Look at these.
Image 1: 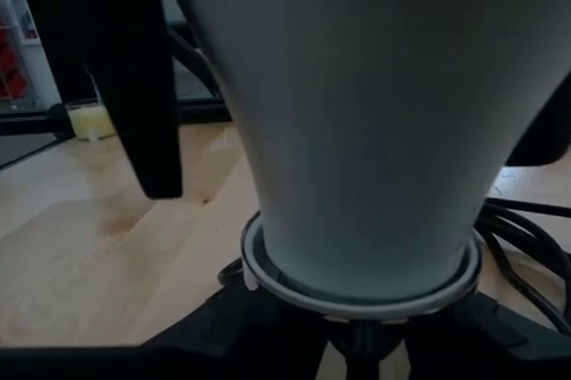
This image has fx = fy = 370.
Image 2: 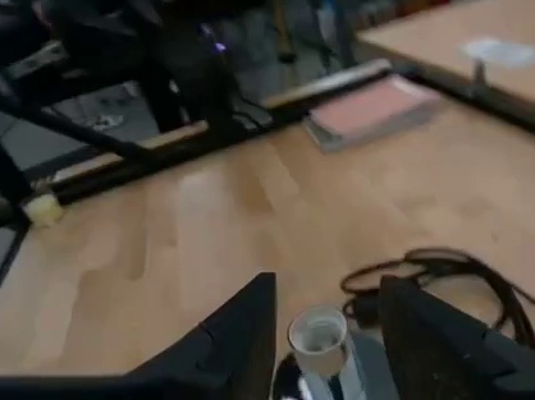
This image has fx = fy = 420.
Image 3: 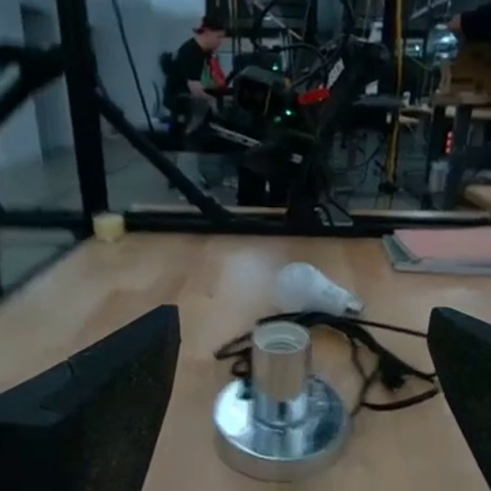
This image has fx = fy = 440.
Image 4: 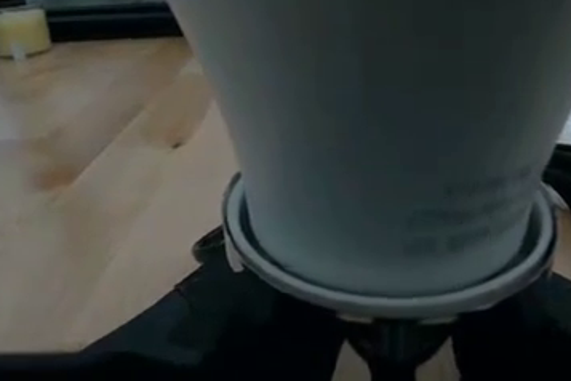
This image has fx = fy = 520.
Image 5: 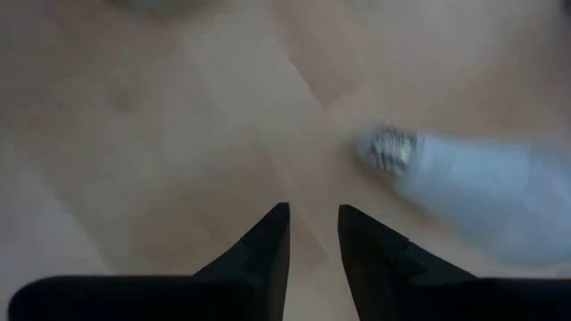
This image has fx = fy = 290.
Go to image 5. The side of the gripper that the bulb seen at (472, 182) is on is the right.
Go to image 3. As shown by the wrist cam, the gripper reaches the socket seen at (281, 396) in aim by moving down.
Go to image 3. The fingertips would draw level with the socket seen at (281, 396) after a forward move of 15.4 centimeters.
